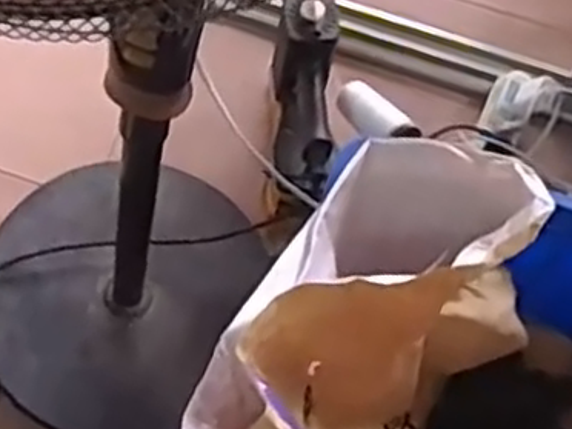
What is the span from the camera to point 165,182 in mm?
1130

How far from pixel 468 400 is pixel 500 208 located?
0.246 meters

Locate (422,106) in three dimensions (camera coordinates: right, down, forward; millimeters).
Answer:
(180, -143, 1296)

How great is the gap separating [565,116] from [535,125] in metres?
0.039

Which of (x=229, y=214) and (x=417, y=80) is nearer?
(x=229, y=214)

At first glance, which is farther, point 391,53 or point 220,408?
point 391,53

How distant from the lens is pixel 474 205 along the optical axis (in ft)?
3.027

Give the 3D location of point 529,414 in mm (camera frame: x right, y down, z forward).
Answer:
(264, 218, 1053)

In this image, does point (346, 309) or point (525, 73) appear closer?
point (346, 309)

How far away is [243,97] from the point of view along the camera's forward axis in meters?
1.261

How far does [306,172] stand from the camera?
109.9 cm

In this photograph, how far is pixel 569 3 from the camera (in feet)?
4.750

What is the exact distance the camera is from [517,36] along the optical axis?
4.883ft

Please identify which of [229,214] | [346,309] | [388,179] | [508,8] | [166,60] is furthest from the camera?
[508,8]

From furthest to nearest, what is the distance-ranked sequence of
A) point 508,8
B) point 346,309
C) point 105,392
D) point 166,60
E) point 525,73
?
1. point 508,8
2. point 525,73
3. point 105,392
4. point 346,309
5. point 166,60

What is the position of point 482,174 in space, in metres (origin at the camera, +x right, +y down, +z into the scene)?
(0.181, -0.037, 0.903)

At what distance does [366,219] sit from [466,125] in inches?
15.16

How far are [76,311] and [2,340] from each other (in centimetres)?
9.3

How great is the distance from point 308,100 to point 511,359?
0.363 m

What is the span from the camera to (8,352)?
3.567 ft

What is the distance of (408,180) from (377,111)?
25.5 centimetres

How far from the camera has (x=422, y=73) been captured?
1.300 metres

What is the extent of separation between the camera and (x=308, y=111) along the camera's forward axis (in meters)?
1.091
